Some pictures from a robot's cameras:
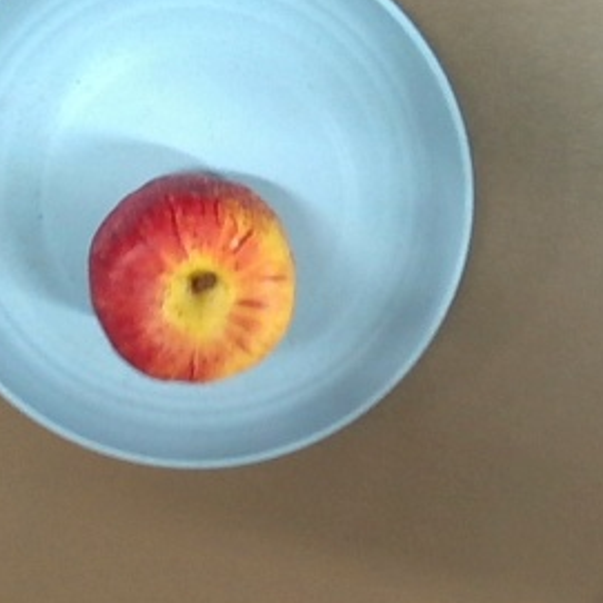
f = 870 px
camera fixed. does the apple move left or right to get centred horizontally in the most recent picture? Right
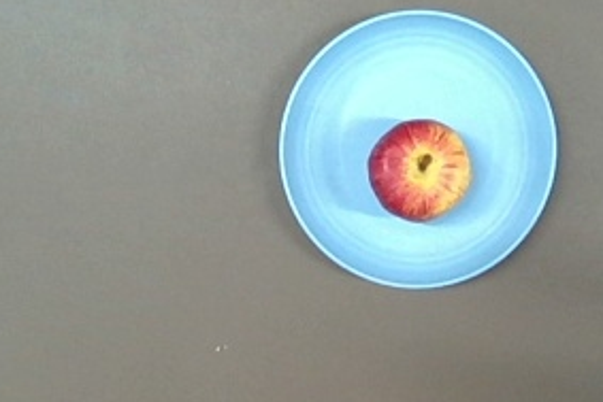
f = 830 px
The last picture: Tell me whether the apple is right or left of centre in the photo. Right
